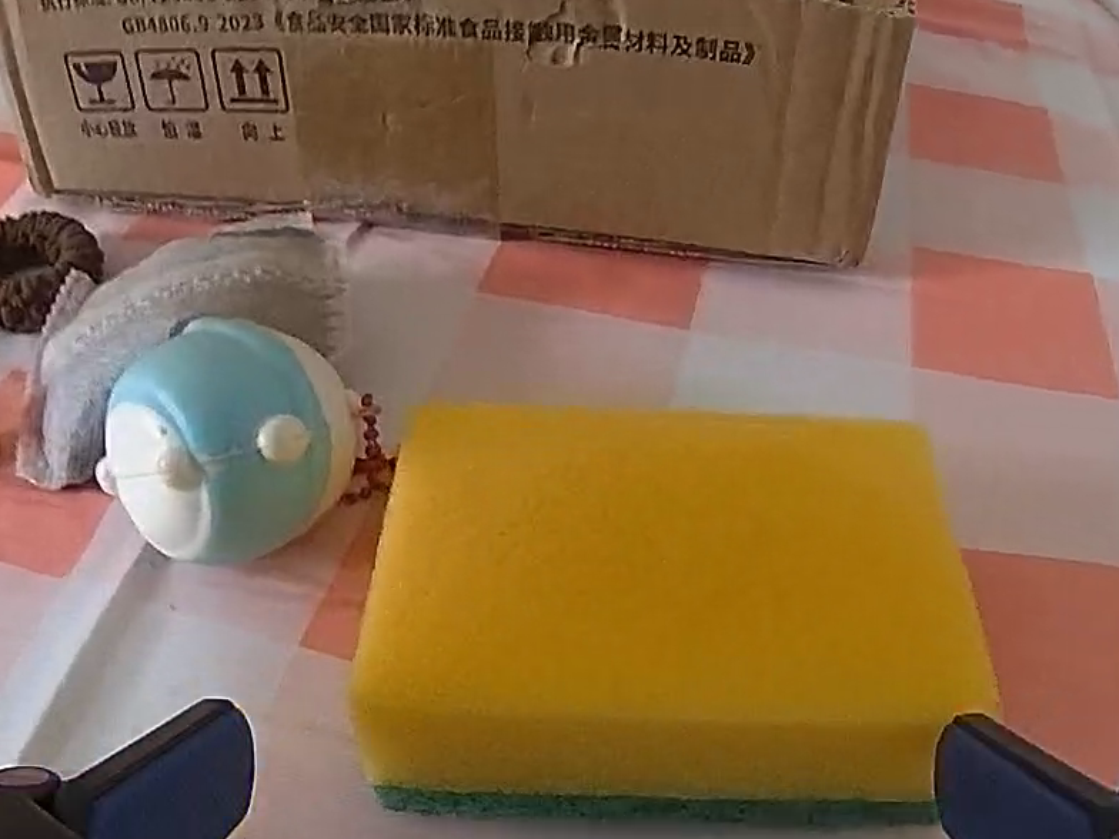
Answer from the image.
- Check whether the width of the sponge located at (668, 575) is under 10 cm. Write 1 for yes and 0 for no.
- 1
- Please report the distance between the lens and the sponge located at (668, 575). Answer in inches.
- The sponge located at (668, 575) has a depth from the camera of 6.6 in.
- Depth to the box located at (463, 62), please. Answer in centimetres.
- The distance from the camera to the box located at (463, 62) is 24.5 cm.
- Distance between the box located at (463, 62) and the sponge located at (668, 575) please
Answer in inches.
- The real-world distance between the box located at (463, 62) and the sponge located at (668, 575) is approximately 5.8 in.
